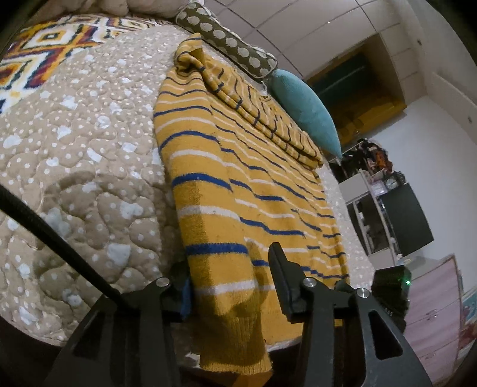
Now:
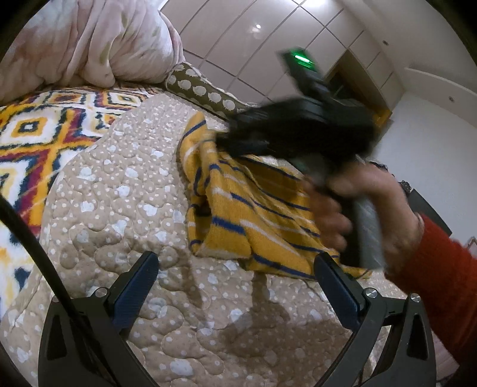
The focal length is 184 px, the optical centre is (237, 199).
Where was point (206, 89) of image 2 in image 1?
[212, 26]
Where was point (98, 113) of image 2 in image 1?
[108, 29]
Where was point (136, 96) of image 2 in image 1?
[144, 23]
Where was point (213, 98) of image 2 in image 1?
[217, 34]
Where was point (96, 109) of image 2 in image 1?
[107, 27]
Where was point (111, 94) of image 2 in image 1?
[122, 19]
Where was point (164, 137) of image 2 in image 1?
[157, 49]
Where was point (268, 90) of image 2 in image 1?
[285, 48]
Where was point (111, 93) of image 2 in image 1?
[122, 19]
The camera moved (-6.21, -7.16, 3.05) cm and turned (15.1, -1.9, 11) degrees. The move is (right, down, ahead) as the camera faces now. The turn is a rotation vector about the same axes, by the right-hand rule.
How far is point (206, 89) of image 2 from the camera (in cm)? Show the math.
Match in image 1: (212, 26)
Lens distortion: too large to triangulate
Depth by eye ≈ 49.1 cm
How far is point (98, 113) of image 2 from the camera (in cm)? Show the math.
Match in image 1: (108, 29)
Lens distortion: too large to triangulate
Depth by eye ≈ 18.6 cm
